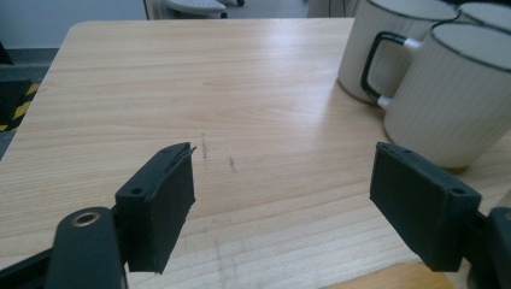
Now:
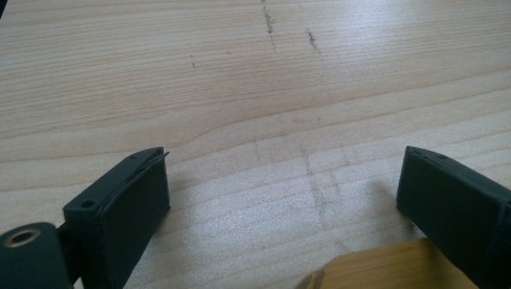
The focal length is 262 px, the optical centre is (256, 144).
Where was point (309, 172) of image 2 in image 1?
[218, 257]
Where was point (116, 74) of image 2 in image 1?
[93, 187]
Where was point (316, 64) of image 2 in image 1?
[232, 181]
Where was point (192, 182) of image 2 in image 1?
hidden
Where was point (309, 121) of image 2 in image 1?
[222, 221]
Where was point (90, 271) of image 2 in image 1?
on the gripper
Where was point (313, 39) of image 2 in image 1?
[233, 163]
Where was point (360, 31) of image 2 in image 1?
[264, 158]
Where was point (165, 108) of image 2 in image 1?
hidden
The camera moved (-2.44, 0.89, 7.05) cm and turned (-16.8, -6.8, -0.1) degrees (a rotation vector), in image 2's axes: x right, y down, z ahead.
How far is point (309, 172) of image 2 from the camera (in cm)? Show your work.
Match in image 1: (218, 257)
Lens distortion: small
Without the rotation = (218, 257) rotated by (16.8, 6.8, 0.1) degrees = (251, 173)
Parallax in x = 251 − 309 = -58 px
Pixels from centre = 251 − 256 = -5 px
Depth = (focal length × move right − pixels from centre × move ahead) ÷ parallax = (262 × (-2.44) − (-5) × 7.05) ÷ (-58) = (-639.28 − (-35.25)) ÷ (-58) = -604.03 ÷ (-58) = 10.4 cm
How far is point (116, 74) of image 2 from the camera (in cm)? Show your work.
Match in image 1: (93, 187)
Lens distortion: small
Without the rotation = (93, 187) rotated by (16.8, 6.8, 0.1) degrees = (134, 109)
Parallax in y = 109 − 74 = 35 px
Pixels from centre = 109 − 144 = -35 px
Depth = (focal length × move down − pixels from centre × move ahead) ÷ parallax = (262 × 0.89 − (-35) × 7.05) ÷ 35 = (233.18 − (-246.75)) ÷ 35 = 479.93 ÷ 35 = 13.7 cm
